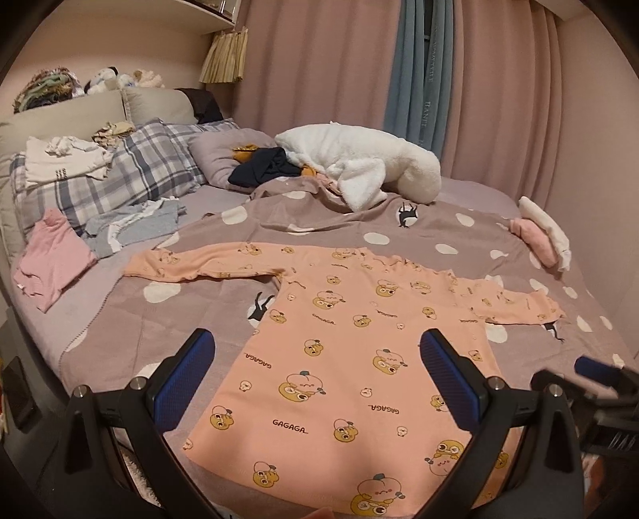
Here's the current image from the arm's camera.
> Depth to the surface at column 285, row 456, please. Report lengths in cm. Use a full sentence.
From where the picture was taken, the surface at column 285, row 456 is about 16.6 centimetres away.
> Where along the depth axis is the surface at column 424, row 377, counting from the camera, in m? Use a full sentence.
Seen from the camera, the surface at column 424, row 377 lies at a depth of 0.253 metres.
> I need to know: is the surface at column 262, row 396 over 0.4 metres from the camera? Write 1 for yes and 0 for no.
0
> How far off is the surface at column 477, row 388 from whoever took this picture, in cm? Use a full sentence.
The z-distance from the camera to the surface at column 477, row 388 is 6.2 centimetres.
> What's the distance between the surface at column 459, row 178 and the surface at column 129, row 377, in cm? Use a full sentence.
The segment joining the surface at column 459, row 178 and the surface at column 129, row 377 has a length of 163.8 centimetres.
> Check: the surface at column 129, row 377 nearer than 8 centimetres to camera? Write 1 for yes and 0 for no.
0
